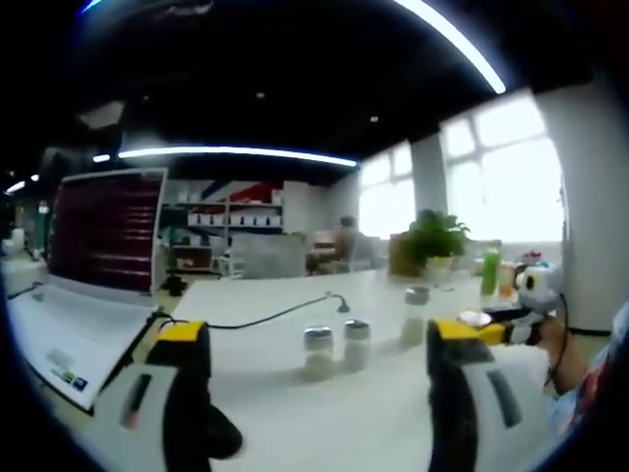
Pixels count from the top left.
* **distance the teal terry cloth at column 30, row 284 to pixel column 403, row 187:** not in view
* **range to the green bottle:** 0.60 metres
